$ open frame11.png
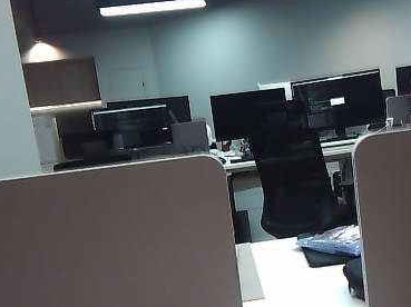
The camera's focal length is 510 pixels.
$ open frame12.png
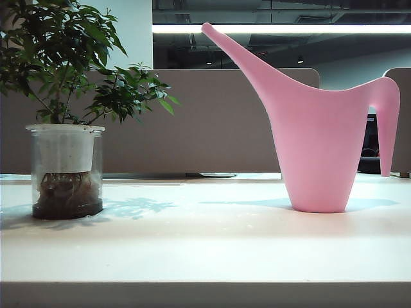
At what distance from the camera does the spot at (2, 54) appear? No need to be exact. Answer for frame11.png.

2.4 meters

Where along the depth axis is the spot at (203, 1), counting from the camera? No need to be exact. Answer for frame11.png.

5.5 meters

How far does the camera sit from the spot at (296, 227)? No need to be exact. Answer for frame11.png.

2.9 meters

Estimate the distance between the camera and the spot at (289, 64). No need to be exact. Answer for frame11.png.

5.2 meters

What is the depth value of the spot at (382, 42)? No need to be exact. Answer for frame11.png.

4.7 meters

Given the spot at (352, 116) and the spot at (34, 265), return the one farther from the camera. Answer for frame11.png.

the spot at (352, 116)

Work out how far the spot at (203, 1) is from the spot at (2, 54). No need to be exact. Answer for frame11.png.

3.5 meters

